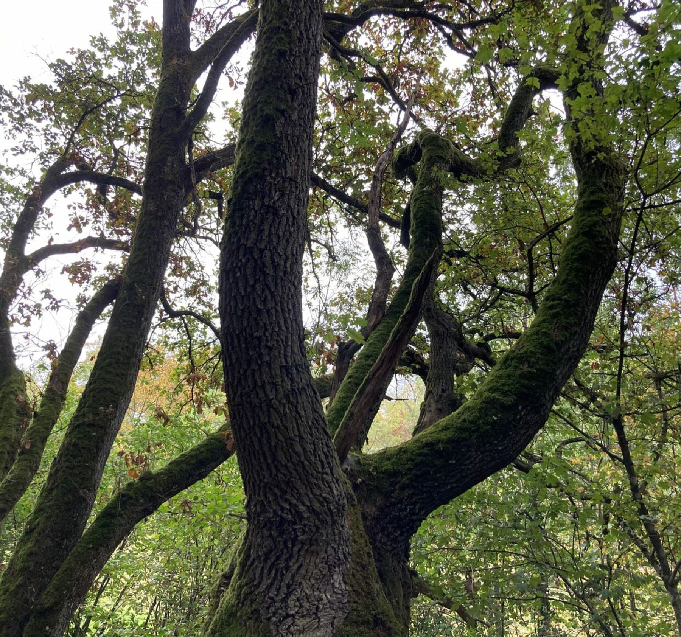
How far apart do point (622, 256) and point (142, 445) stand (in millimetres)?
8312

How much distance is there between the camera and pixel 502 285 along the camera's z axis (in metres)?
4.77

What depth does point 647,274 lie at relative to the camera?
4.50m

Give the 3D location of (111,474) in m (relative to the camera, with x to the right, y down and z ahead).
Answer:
(-4.55, 3.10, 8.58)

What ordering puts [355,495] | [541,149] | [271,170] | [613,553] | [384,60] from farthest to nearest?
[384,60] → [541,149] → [613,553] → [355,495] → [271,170]

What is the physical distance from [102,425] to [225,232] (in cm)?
231

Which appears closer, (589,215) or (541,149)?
(589,215)

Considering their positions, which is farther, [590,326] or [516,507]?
[516,507]

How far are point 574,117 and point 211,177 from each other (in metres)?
5.02

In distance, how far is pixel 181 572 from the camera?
650 cm

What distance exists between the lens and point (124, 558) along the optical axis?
719cm

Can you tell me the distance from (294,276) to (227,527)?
5.01 metres

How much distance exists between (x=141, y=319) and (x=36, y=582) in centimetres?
201

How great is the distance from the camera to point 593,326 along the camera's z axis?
9.44 feet

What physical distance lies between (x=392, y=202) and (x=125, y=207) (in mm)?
4007

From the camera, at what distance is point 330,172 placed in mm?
5988

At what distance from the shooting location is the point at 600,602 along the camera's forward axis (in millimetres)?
3049

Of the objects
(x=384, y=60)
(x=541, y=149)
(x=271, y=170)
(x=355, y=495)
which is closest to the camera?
(x=271, y=170)

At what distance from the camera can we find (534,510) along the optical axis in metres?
3.65

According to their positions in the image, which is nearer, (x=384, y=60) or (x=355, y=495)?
(x=355, y=495)

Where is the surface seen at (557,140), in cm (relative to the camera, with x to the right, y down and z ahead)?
(315, -259, 627)

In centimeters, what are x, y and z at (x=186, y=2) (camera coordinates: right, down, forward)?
(-169, -347, 474)

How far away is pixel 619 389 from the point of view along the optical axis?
3236mm
